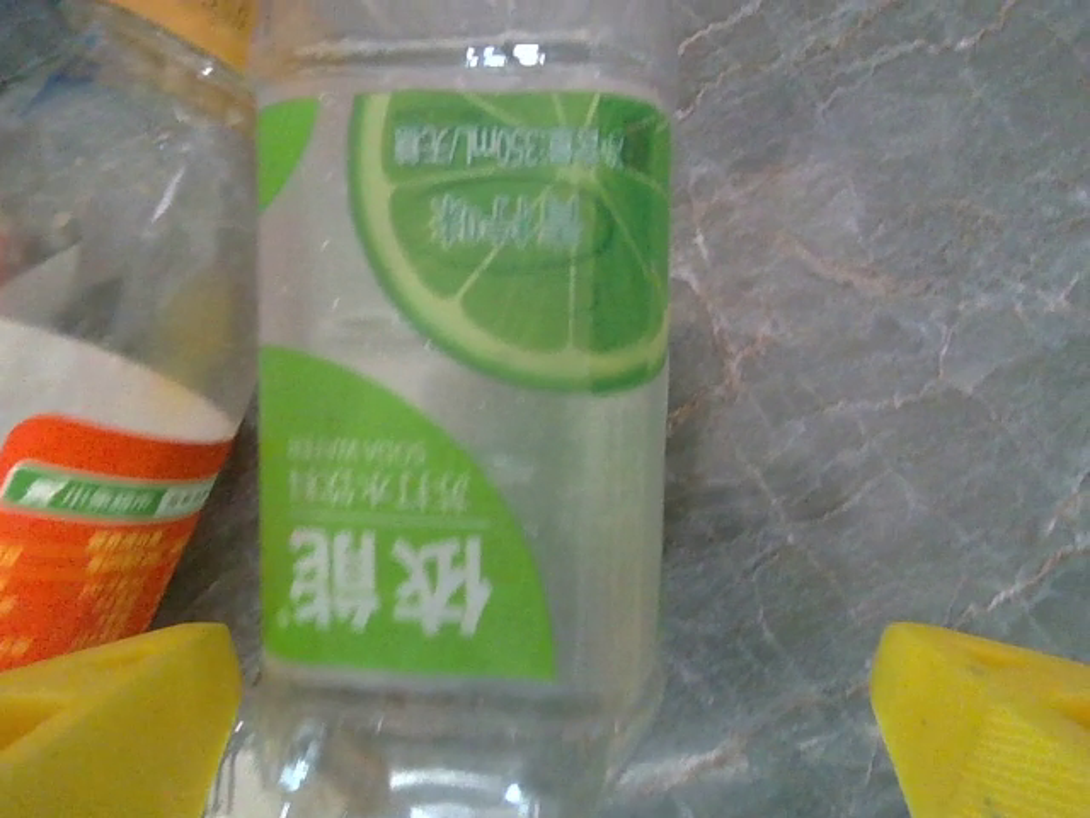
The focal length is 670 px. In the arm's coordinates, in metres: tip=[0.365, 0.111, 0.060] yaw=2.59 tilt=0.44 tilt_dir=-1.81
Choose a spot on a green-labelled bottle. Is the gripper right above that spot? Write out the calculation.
Green-labelled bottle: pixel (460, 426)
Spot straight below the gripper: (554, 654)
Error right in the picture ≈ -0.010 m
Error up in the picture ≈ 0.033 m
Picture right, in the arm's axes = (cos(yaw), sin(yaw)) = (cos(2.59), sin(2.59)) = (-0.852, 0.524)
Picture up, in the arm's axes = (-sin(yaw), cos(yaw)) = (-0.524, -0.852)
Move = error right × picture right + error up × picture up = -0.010 × (-0.852, 0.524) + 0.033 × (-0.524, -0.852) = (-0.009, -0.033) m
Target = tip + move = (0.365, 0.111) + (-0.009, -0.033) = (0.356, 0.078) m
Distance to move = √((-0.009)² + (-0.033)²) = 0.034 m
Lined up (within 0.02 m)? 0.034 ≥ 0.02, so no
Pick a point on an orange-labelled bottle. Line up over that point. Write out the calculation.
Orange-labelled bottle: pixel (86, 495)
Spot straight below the gripper: (554, 654)
Error right in the picture ≈ -0.072 m
Error up in the picture ≈ 0.021 m
Picture right, in the arm's axes = (cos(yaw), sin(yaw)) = (cos(2.59), sin(2.59)) = (-0.852, 0.524)
Picture up, in the arm's axes = (-sin(yaw), cos(yaw)) = (-0.524, -0.852)
Move = error right × picture right + error up × picture up = -0.072 × (-0.852, 0.524) + 0.021 × (-0.524, -0.852) = (0.050, -0.056) m
Target = tip + move = (0.365, 0.111) + (0.050, -0.056) = (0.415, 0.055) m
Distance to move = √(0.050² + (-0.056)²) = 0.075 m
Already lined up (within 0.02 m)? 0.075 ≥ 0.02, so no
